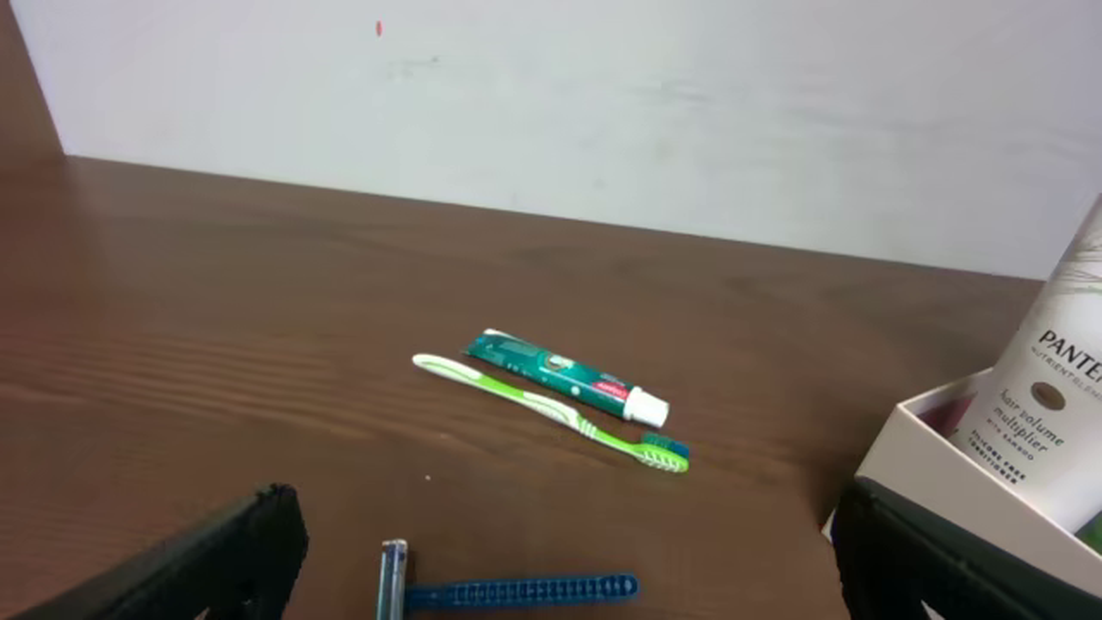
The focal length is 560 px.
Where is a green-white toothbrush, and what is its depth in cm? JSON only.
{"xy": [660, 453], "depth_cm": 32.3}
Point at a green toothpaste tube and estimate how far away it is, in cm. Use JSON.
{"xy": [588, 384], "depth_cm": 35.3}
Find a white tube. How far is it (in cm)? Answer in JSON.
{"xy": [1027, 431], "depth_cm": 21.5}
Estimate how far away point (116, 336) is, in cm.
36.6
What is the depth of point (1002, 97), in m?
0.525
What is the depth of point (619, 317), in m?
0.459
